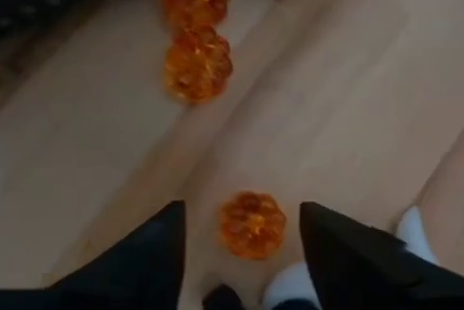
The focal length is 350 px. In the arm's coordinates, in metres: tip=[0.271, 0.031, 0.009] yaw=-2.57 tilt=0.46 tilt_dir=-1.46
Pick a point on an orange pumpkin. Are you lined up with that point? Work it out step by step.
Orange pumpkin: at (252, 224)
Going straight down, the gripper lands at: (243, 218)
Gap right in the picture ≈ 0.003 m
Gap up in the picture ≈ -0.003 m
Picture right, in the arm's axes = (cos(yaw), sin(yaw)) = (cos(-2.57), sin(-2.57)) = (-0.841, -0.541)
Picture up, in the arm's axes = (-sin(yaw), cos(yaw)) = (0.541, -0.841)
Move = gap right × picture right + gap up × picture up = 0.003 × (-0.841, -0.541) + (-0.003) × (0.541, -0.841) = (-0.004, 0.001) m
Target = tip + move = (0.271, 0.031) + (-0.004, 0.001) = (0.267, 0.032) m
Distance to move = √((-0.004)² + 0.001²) = 0.004 m
Lined up (within 0.02 m)? 0.004 < 0.02, so yes
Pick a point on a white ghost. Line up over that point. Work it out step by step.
White ghost: at (294, 285)
Going straight down, the gripper lands at: (243, 218)
Gap right in the picture ≈ 0.020 m
Gap up in the picture ≈ -0.025 m
Picture right, in the arm's axes = (cos(yaw), sin(yaw)) = (cos(-2.57), sin(-2.57)) = (-0.841, -0.541)
Picture up, in the arm's axes = (-sin(yaw), cos(yaw)) = (0.541, -0.841)
Move = gap right × picture right + gap up × picture up = 0.020 × (-0.841, -0.541) + (-0.025) × (0.541, -0.841) = (-0.030, 0.010) m
Target = tip + move = (0.271, 0.031) + (-0.030, 0.010) = (0.241, 0.041) m
Distance to move = √((-0.030)² + 0.010²) = 0.032 m
Lined up before the move (within 0.02 m)? 0.032 ≥ 0.02, so no
